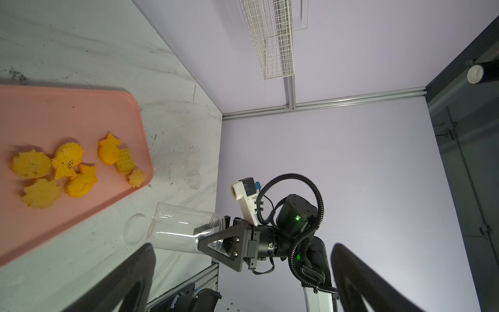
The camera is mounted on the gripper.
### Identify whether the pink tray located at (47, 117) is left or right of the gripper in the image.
left

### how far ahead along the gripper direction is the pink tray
around 221 mm

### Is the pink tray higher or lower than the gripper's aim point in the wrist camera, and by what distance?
8 mm up

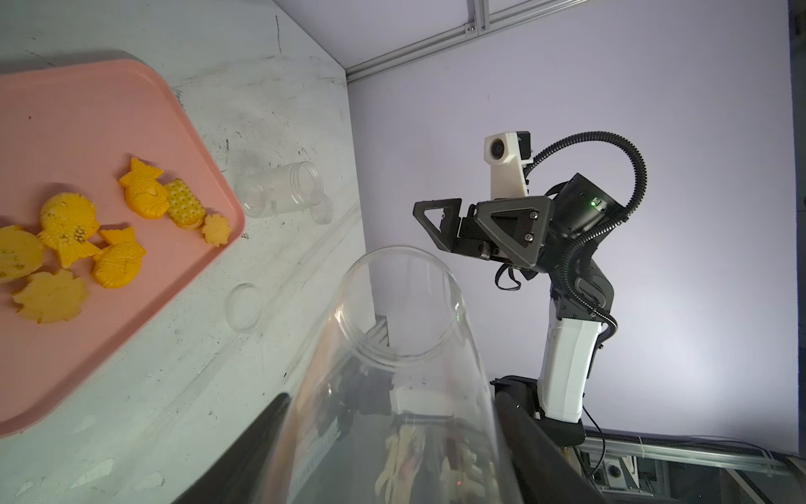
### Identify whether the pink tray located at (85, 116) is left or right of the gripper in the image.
left

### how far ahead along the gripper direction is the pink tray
around 243 mm

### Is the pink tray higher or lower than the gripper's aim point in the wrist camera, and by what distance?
72 mm up

